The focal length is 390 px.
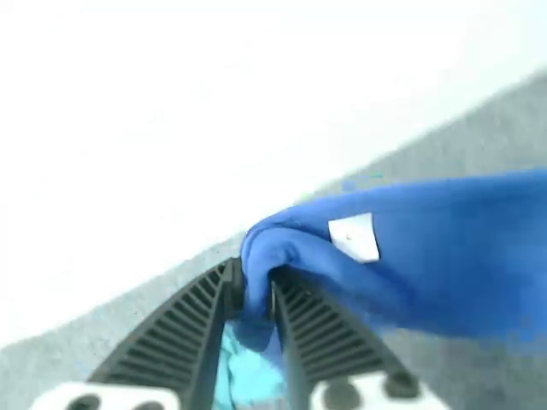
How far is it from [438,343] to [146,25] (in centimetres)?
37.7

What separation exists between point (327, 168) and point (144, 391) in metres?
0.433

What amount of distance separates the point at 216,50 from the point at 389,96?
0.204 metres

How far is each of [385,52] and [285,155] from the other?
152 mm

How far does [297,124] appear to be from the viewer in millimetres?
430

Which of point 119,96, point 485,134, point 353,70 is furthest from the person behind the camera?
point 485,134

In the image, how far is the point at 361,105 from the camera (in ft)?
1.435

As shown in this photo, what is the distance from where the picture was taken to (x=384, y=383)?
0.077 metres

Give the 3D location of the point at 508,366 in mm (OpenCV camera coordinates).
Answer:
(197, 135, 323)

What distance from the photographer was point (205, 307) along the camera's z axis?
0.105 metres

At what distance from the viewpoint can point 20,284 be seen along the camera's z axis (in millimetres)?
474

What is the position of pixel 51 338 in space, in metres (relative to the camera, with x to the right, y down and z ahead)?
(-0.301, 0.181, 0.528)

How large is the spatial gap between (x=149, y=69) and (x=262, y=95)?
4.38 inches

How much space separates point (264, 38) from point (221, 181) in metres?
0.167

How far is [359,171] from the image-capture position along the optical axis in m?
0.499

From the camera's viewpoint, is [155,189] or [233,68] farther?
[155,189]

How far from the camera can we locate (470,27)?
409mm

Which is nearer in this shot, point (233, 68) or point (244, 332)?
point (244, 332)

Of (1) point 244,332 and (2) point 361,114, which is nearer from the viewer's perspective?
(1) point 244,332

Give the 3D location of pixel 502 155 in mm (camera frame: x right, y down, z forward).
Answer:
(260, -57, 437)

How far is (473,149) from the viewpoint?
0.454 metres

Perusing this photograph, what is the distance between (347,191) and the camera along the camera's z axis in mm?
487

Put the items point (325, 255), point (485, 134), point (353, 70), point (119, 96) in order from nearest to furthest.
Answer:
1. point (325, 255)
2. point (119, 96)
3. point (353, 70)
4. point (485, 134)
